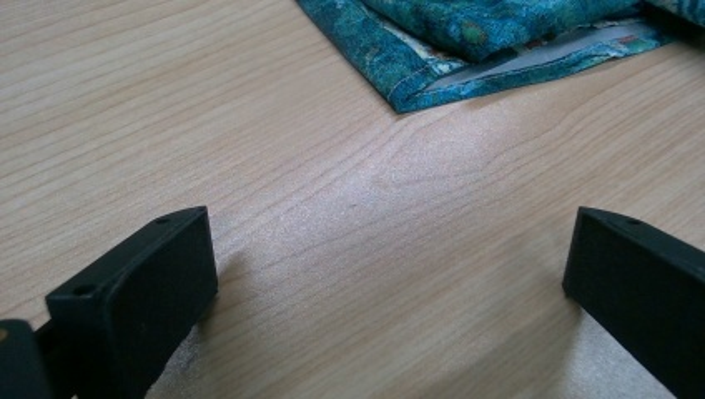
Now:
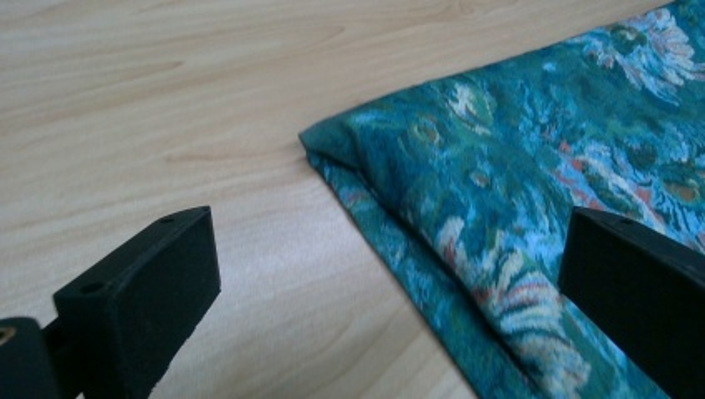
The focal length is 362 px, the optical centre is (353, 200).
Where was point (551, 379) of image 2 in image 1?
out of view
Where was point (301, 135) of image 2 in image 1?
out of view
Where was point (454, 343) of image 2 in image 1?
out of view
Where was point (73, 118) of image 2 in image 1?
out of view
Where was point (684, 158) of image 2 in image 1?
out of view
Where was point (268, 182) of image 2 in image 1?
out of view
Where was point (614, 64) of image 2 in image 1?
out of view
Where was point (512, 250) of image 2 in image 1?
out of view
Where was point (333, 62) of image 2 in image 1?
out of view
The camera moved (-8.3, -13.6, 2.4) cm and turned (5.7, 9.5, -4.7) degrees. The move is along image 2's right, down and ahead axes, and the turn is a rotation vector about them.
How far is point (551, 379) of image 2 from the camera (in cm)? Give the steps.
Same point in image 1: out of view, so can't triangulate
Estimated depth ≈ 12.0 cm
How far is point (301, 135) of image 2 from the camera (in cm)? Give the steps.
Same point in image 1: out of view, so can't triangulate
Estimated depth ≈ 15.6 cm
